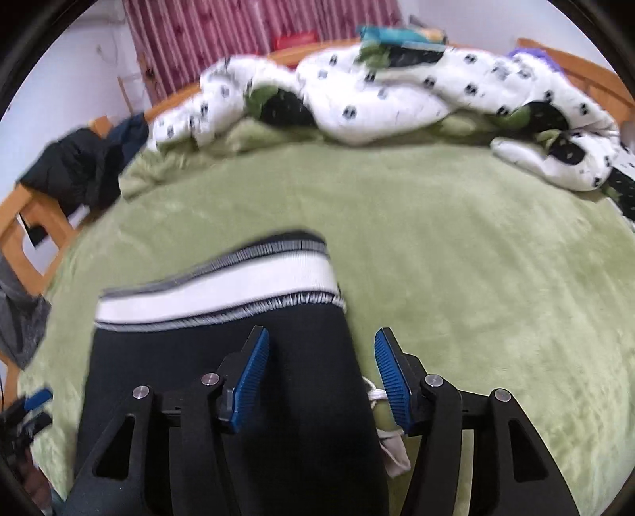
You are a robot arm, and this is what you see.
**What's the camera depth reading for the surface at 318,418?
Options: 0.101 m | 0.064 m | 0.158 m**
0.101 m

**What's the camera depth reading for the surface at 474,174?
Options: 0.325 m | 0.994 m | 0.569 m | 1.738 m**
0.325 m

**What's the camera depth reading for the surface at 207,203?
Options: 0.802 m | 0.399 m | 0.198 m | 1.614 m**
0.399 m

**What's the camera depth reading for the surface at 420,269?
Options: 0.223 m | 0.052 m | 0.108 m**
0.223 m

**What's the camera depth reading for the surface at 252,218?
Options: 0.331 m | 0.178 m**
0.331 m

